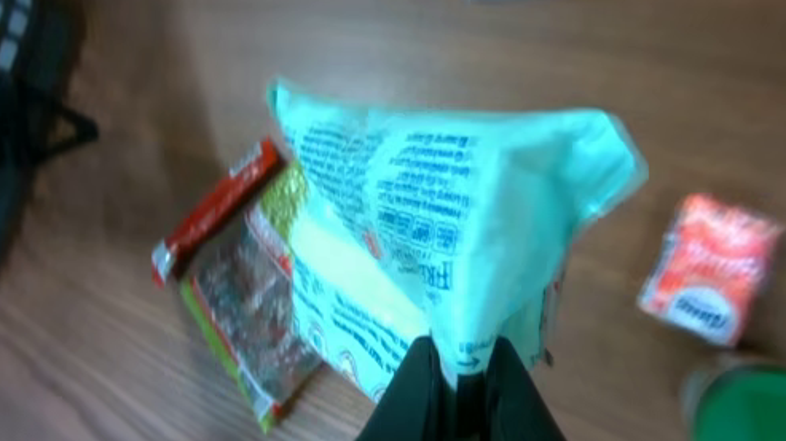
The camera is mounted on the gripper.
Taking its longest dimension, the packet near (x=702, y=285) measures about 2.9 in.
